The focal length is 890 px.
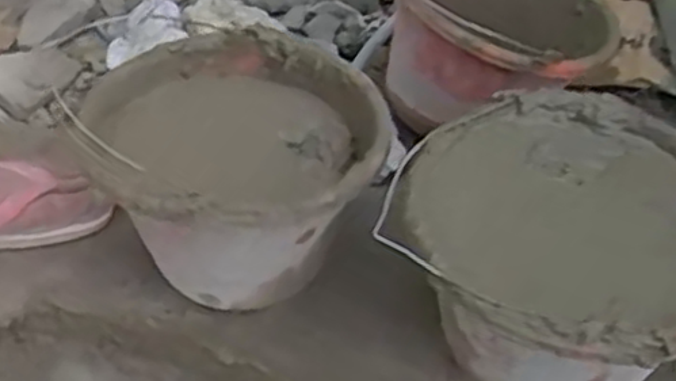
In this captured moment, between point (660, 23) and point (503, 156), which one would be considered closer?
point (503, 156)

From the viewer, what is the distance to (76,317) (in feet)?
2.591

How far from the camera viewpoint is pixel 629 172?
2.351ft

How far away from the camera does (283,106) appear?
782 mm

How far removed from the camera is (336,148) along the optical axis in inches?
29.56

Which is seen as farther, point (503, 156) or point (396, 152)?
point (396, 152)

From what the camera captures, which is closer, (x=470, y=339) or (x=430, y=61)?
(x=470, y=339)

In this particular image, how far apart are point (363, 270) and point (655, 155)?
0.250 metres

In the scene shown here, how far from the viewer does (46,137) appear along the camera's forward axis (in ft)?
3.056

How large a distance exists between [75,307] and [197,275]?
13.5 centimetres

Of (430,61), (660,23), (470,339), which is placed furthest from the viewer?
(660,23)

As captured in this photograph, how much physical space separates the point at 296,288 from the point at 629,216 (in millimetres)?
270

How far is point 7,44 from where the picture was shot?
108.9 cm

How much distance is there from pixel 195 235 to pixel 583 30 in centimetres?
54.5

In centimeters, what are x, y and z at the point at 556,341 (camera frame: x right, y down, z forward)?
(13.4, 9.3, 57.4)

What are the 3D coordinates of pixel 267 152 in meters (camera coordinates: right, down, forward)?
(-0.059, -0.032, 0.746)

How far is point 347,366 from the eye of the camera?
0.759 meters

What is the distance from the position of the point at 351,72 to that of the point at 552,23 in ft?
1.265

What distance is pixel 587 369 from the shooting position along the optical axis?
0.636m

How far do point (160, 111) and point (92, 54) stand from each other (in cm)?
37.1

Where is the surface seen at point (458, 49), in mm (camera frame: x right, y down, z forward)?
(114, -135, 861)

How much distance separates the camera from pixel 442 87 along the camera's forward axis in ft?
2.963

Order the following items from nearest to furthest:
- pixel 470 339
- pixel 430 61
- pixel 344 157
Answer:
1. pixel 470 339
2. pixel 344 157
3. pixel 430 61
